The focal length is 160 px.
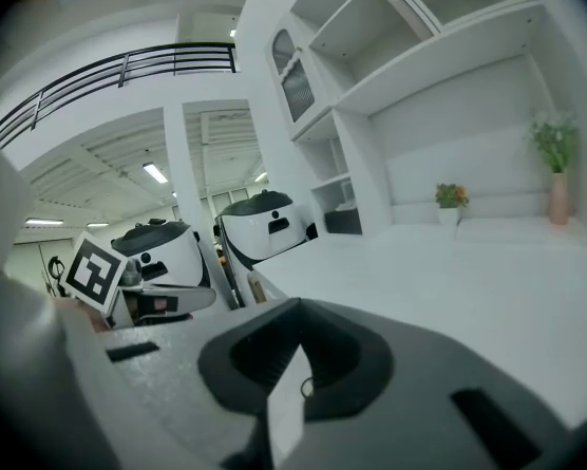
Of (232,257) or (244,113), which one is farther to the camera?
(244,113)

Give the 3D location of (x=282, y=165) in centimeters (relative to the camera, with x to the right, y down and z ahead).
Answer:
(-10.6, -63.1, 136.0)

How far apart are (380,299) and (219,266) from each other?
1594 millimetres

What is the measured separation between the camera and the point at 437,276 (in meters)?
0.24

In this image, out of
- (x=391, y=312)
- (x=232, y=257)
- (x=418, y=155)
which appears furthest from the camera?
(x=232, y=257)

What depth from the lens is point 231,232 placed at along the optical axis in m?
1.04

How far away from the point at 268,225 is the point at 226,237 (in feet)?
1.11

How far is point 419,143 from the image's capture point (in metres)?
0.44

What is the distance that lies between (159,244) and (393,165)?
1.18 metres

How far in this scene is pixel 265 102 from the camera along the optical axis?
122.7cm

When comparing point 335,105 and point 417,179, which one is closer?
point 335,105

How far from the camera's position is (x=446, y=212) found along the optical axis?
0.40m

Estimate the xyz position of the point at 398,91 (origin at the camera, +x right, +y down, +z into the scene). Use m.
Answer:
(0.365, -0.500, 0.362)

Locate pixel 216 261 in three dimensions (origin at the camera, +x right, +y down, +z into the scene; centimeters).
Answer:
(-77.5, 27.4, 154.0)

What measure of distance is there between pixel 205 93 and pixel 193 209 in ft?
4.36

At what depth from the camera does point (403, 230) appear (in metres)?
0.53

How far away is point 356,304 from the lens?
271 mm

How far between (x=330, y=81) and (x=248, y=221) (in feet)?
2.77

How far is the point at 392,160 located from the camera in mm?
568

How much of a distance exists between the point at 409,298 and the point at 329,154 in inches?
31.21

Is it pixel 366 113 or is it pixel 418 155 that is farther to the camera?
pixel 366 113

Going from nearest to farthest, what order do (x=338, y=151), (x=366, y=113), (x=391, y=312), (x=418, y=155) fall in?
1. (x=391, y=312)
2. (x=418, y=155)
3. (x=366, y=113)
4. (x=338, y=151)

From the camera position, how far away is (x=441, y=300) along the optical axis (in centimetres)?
19.0
